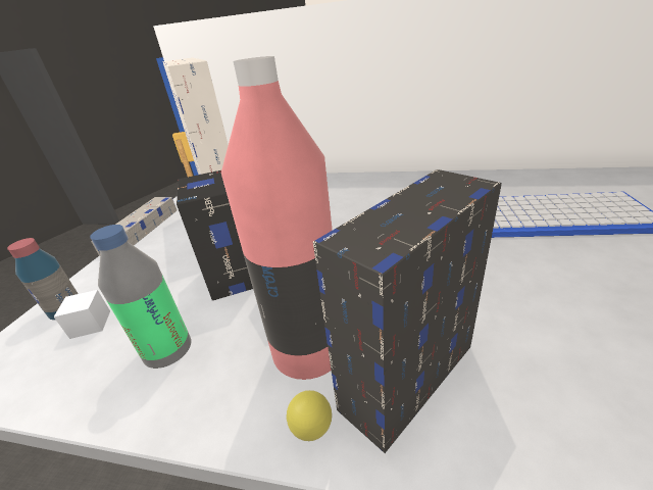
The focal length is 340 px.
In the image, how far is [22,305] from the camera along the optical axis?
2054 millimetres

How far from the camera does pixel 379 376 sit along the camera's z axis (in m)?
0.251

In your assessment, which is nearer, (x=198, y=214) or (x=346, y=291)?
(x=346, y=291)

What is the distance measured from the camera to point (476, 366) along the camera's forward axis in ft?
1.215

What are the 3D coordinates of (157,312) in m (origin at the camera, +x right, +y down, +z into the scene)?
(-0.188, 0.075, 0.379)

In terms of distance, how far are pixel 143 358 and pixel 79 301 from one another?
0.488 feet

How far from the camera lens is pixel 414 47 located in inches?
27.95

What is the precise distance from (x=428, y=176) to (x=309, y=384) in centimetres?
24.9

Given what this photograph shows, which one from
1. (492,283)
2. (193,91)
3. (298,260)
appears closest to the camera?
(298,260)

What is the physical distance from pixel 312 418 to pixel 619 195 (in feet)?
2.208

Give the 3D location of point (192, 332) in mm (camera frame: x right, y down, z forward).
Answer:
(-180, 117, 457)

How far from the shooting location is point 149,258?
14.74 inches

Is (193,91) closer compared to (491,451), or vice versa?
(491,451)

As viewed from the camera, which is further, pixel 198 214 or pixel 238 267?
pixel 238 267

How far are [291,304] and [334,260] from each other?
0.109 m

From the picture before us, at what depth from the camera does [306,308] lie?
0.324 metres

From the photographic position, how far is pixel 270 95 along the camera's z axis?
0.820ft

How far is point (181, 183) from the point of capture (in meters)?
0.483

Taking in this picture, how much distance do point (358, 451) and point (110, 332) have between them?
0.373 meters

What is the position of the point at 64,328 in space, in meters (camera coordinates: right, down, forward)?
(-0.352, 0.112, 0.459)

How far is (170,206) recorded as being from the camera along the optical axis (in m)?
0.772

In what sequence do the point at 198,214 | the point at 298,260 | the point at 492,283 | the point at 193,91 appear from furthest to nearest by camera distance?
the point at 193,91, the point at 492,283, the point at 198,214, the point at 298,260

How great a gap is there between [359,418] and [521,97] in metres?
0.730
